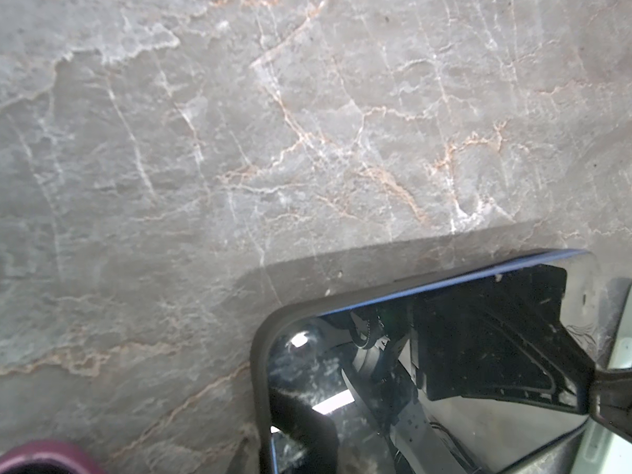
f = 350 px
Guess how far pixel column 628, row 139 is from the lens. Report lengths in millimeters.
about 203 millimeters

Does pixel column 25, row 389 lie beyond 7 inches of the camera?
no

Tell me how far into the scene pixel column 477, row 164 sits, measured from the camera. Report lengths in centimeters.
about 14.6 centimeters

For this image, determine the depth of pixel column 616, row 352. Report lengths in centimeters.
about 18.0 centimeters

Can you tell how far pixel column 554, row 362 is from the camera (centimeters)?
about 14.8 centimeters

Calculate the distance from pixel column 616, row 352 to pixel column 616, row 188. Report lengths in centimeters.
about 7.9 centimeters

